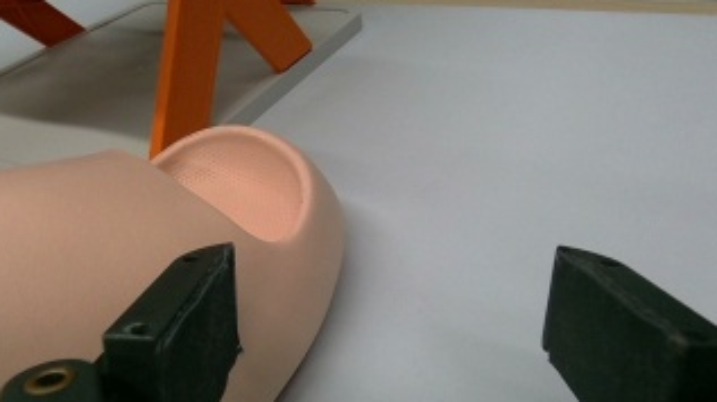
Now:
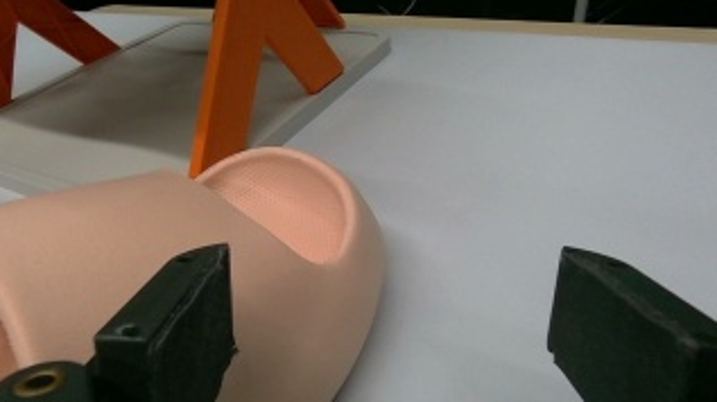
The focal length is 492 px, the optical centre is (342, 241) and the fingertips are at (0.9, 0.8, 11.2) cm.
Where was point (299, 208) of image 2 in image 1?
[258, 188]
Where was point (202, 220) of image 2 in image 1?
[145, 200]
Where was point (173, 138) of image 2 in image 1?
[136, 120]
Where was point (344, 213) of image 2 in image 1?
[301, 191]
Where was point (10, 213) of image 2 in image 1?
out of view
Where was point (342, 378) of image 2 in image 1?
[300, 357]
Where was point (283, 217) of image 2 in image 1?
[242, 197]
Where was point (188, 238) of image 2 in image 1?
[130, 219]
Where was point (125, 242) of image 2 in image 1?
[58, 224]
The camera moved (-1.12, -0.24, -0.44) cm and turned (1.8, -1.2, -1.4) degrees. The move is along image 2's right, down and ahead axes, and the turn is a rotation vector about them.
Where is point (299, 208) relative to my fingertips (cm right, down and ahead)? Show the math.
Same point in image 1: (258, 188)
Lens distortion: small
Corrected for the turn = (258, 188) rotated by (-1.8, 1.2, 1.4) degrees = (270, 202)
Shift in x = 270 - 299 = -29 px
Pixels from centre = 270 - 342 = -72 px
Depth = (focal length × move right - pixels from centre × move ahead) / shift = (492 × (-1.12) - (-72) × (-0.44)) / (-29) = (-551.04 - 31.68) / (-29) = -582.72 / (-29) = 20.1 cm
Right of the camera = (x - centre x) × depth / focal length = (299 - 342) × 20.1 / 492 = -1.8 cm
Down from the camera = (y - centre y) × depth / focal length = (208 - 241) × 20.1 / 492 = -1.3 cm
Offset = (right, down, depth) - fingertips = (-1.8, -1.3, 20.1) - (0.9, 0.8, 11.2) = (-2.7, -2.1, 8.9) cm
Would closing now pinch that exact spot? no
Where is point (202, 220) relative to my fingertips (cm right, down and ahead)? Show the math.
Same point in image 1: (145, 200)
Lens distortion: small
Corrected for the turn = (145, 200) rotated by (-1.8, 1.2, 1.4) degrees = (158, 211)
Shift in x = 158 - 202 = -44 px
Pixels from centre = 158 - 342 = -184 px
Depth = (focal length × move right - pixels from centre × move ahead) / shift = (492 × (-1.12) - (-184) × (-0.44)) / (-44) = (-551.04 - 80.96) / (-44) = -632 / (-44) = 14.4 cm
Right of the camera = (x - centre x) × depth / focal length = (202 - 342) × 14.4 / 492 = -4.1 cm
Down from the camera = (y - centre y) × depth / focal length = (220 - 241) × 14.4 / 492 = -0.6 cm
Offset = (right, down, depth) - fingertips = (-4.1, -0.6, 14.4) - (0.9, 0.8, 11.2) = (-5.0, -1.4, 3.2) cm
Would closing now pinch that exact spot? no
